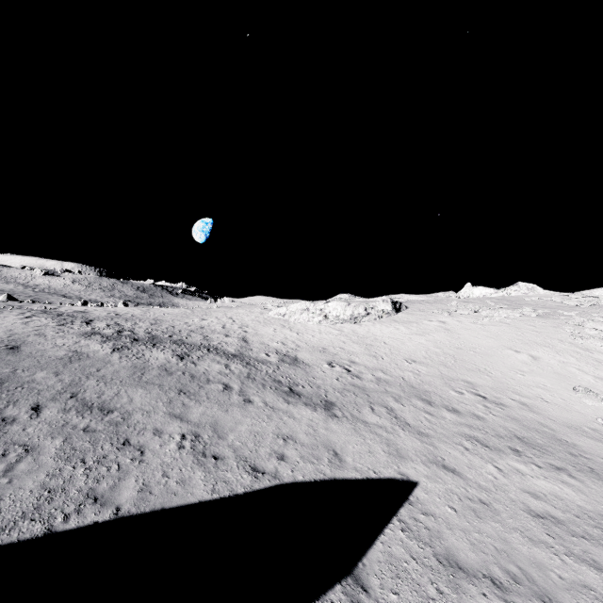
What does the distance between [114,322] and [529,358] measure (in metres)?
34.5

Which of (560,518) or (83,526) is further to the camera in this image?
(560,518)

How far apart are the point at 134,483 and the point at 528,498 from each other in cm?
1167

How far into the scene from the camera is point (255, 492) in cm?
812

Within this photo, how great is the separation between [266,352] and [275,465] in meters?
12.6

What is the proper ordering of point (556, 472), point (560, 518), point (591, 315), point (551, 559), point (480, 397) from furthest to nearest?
point (591, 315) > point (480, 397) > point (556, 472) > point (560, 518) > point (551, 559)

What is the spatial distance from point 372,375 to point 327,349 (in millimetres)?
5645

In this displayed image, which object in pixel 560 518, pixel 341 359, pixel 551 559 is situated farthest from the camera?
pixel 341 359

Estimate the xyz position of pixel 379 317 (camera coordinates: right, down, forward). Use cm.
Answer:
(847, 180, 3284)

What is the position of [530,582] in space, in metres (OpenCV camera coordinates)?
(5.06, 6.20, 6.65)

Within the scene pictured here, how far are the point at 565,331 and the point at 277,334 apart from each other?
24.9 m

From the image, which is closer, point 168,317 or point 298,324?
point 298,324

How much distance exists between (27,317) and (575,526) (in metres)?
35.9

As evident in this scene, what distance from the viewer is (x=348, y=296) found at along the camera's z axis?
2142 inches

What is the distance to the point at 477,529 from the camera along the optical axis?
8031mm

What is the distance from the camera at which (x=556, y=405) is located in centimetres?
1622

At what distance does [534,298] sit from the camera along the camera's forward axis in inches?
1455

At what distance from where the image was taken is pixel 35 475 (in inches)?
287

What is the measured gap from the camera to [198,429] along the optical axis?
10.6m

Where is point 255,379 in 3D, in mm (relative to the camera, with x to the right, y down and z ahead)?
(-2456, 4177, 16203)

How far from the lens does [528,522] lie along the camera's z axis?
854cm

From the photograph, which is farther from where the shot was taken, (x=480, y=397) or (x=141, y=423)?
(x=480, y=397)

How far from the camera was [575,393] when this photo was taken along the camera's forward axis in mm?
17328
